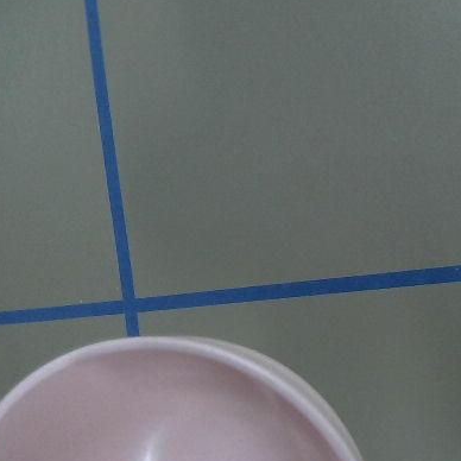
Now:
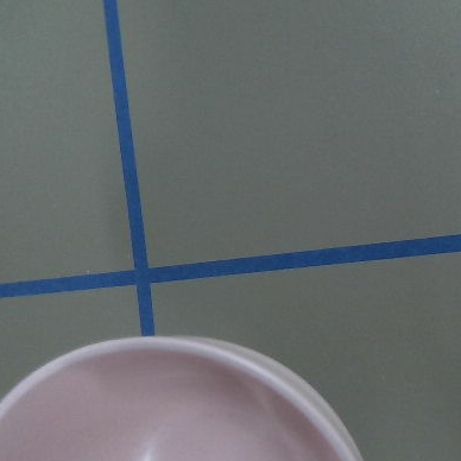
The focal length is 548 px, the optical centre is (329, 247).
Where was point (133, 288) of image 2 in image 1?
[122, 316]
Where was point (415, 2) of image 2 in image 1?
[374, 55]
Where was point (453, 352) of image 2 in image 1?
[412, 378]
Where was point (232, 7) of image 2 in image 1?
[208, 58]
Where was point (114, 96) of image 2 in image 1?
[102, 140]
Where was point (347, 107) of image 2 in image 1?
[314, 151]
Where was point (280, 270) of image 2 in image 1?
[255, 301]
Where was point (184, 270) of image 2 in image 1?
[167, 300]
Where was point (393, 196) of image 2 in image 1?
[357, 234]
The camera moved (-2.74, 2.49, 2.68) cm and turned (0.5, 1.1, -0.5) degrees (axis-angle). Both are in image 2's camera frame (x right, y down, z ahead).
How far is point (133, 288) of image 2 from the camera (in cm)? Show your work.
Same point in image 1: (122, 316)
Lens distortion: small
Corrected for the turn = (122, 316) rotated by (-0.5, -1.1, 0.5) degrees = (109, 320)
Parallax in y = 320 − 288 = 32 px
Pixels from centre = 320 − 247 = 73 px
Depth = (focal length × move down − pixels from centre × move ahead) / parallax = (548 × 2.49 − 73 × 2.68) / 32 = (1364.52 − 195.64) / 32 = 1168.88 / 32 = 36.5 cm
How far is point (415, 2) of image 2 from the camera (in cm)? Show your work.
Same point in image 1: (374, 55)
Lens distortion: small
Corrected for the turn = (374, 55) rotated by (-0.5, -1.1, 0.5) degrees = (365, 61)
Parallax in y = 61 − 2 = 59 px
Pixels from centre = 61 − 247 = -186 px
Depth = (focal length × move down − pixels from centre × move ahead) / parallax = (548 × 2.49 − (-186) × 2.68) / 59 = (1364.52 − (-498.48)) / 59 = 1863 / 59 = 31.6 cm
